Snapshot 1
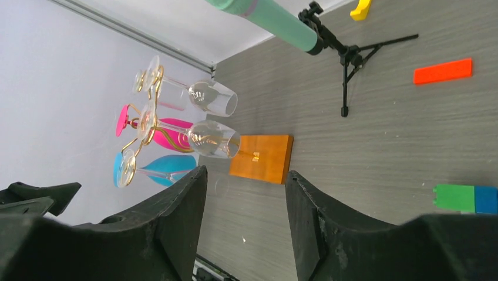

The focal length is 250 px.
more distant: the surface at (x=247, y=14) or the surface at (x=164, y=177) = the surface at (x=164, y=177)
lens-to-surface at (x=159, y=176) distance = 571 mm
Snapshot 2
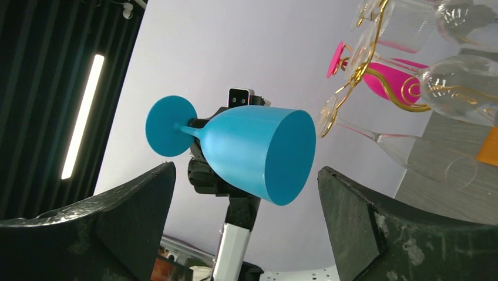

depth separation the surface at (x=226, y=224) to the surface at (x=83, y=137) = 1533 mm
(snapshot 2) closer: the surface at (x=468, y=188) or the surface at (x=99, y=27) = the surface at (x=468, y=188)
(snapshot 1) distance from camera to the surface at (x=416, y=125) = 426 mm
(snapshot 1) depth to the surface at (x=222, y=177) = 812 mm
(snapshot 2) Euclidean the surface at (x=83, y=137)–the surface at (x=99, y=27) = 858 mm
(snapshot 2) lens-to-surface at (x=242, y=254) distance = 525 mm
